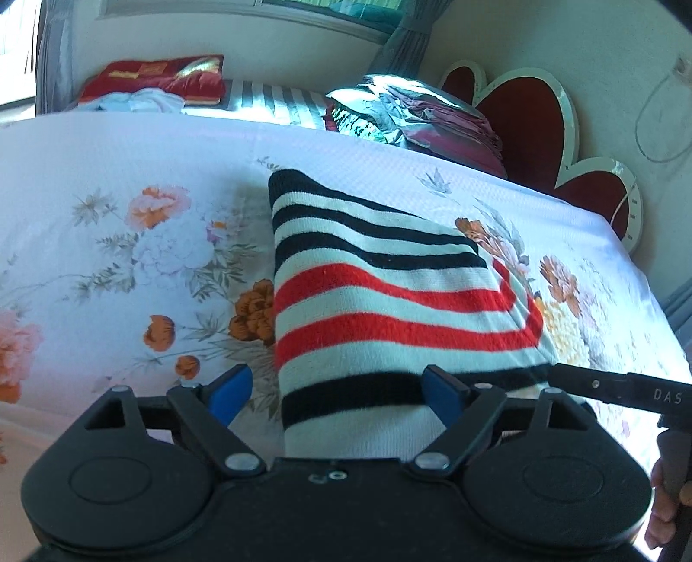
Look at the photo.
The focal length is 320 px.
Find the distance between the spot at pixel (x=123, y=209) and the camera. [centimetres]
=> around 22.9 centimetres
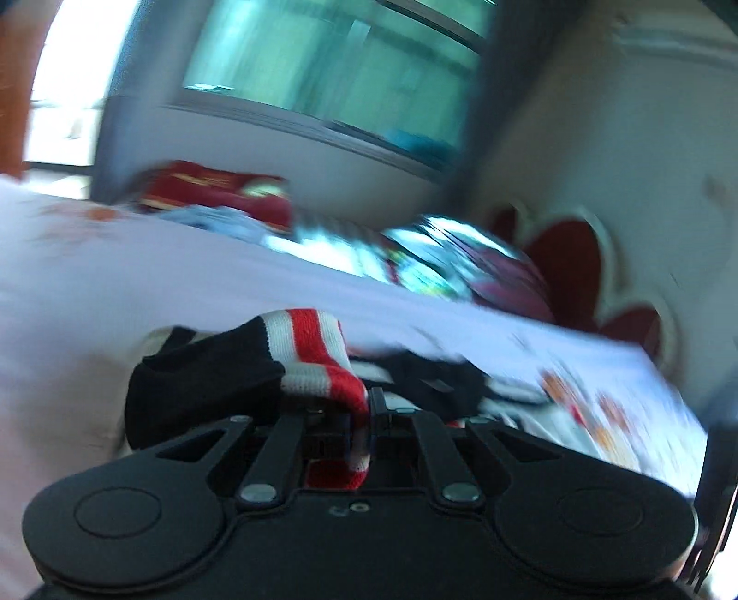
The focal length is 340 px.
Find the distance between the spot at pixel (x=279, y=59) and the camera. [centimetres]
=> around 150.9 centimetres
